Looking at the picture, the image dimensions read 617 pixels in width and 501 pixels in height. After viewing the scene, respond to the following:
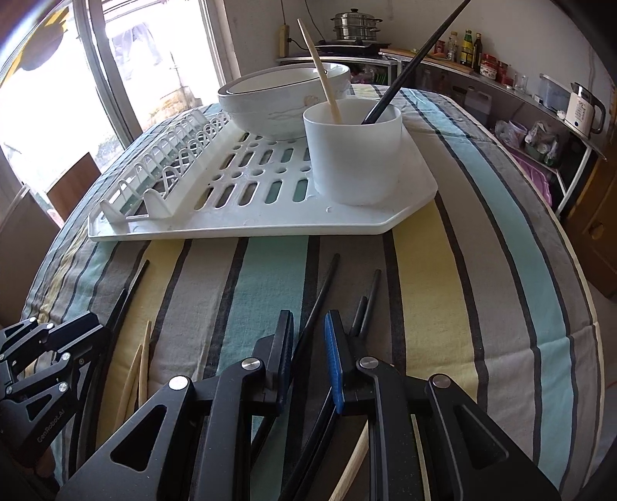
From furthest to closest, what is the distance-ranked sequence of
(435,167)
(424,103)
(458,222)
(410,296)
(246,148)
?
(424,103)
(246,148)
(435,167)
(458,222)
(410,296)

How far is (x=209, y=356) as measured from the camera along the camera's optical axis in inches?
4.84

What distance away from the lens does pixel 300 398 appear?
0.106 m

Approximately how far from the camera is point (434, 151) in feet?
0.733

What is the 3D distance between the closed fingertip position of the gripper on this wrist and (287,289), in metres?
0.027

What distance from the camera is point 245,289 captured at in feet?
0.483

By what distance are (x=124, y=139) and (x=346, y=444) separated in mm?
1337

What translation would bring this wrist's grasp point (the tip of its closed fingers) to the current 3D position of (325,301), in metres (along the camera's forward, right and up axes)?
(0.007, 0.010, 0.011)

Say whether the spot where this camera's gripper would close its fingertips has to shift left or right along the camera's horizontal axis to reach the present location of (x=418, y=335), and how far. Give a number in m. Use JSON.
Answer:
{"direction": "right", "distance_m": 0.061}

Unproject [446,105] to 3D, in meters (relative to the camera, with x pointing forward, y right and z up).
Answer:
(0.324, 0.267, 0.292)

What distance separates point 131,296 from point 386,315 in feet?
0.618

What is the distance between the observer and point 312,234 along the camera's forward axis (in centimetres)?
16.6

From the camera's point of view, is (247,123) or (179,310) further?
(247,123)

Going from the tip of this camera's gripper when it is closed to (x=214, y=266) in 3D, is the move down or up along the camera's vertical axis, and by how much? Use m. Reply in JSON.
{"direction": "up", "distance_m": 0.031}

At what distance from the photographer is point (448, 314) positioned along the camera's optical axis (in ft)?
0.399

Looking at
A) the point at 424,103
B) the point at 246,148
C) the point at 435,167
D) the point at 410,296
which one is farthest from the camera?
the point at 424,103

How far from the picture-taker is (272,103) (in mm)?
183

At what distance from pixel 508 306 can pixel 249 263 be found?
18.3 cm

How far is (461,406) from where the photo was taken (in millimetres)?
52

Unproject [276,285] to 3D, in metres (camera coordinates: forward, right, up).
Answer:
(0.147, -0.019, -0.017)

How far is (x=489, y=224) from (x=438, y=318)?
10.7cm

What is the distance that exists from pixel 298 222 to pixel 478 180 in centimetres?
19.6

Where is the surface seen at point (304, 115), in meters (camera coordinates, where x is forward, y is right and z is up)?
(0.140, -0.001, 0.097)

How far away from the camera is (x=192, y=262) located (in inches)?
6.54

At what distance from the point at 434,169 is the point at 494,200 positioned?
71mm

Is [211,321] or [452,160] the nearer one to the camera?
[211,321]

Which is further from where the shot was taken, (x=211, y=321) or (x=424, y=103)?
(x=424, y=103)
